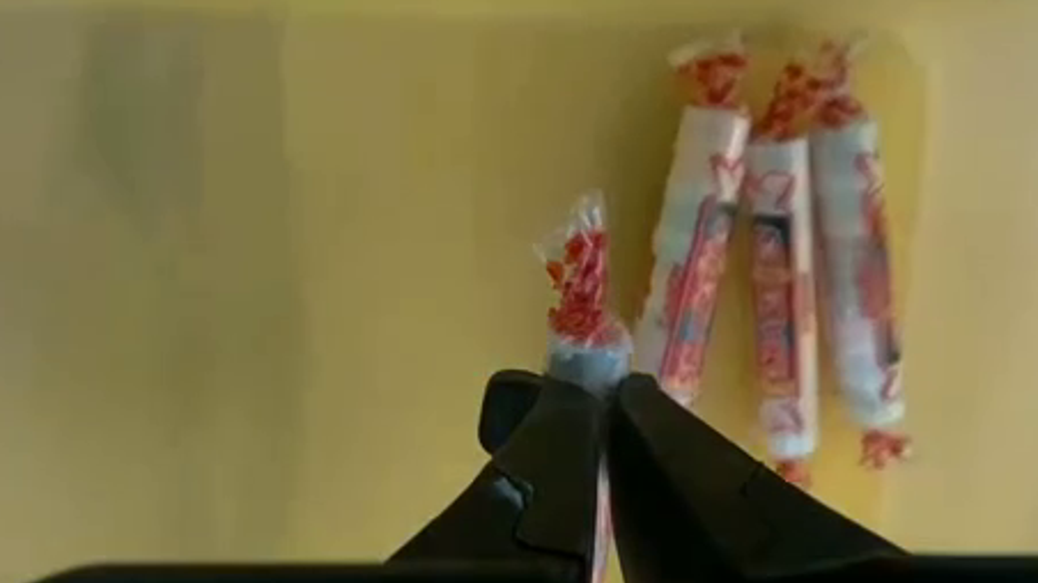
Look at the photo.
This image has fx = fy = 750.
[request] depth of the crinkly red packet near (846,129)
Give it in cm. Roughly is fine.
[reply] 14 cm
[request] How long is the crinkly red packet near (846,129) please? Give it in cm. Roughly is fine.
[reply] 9 cm
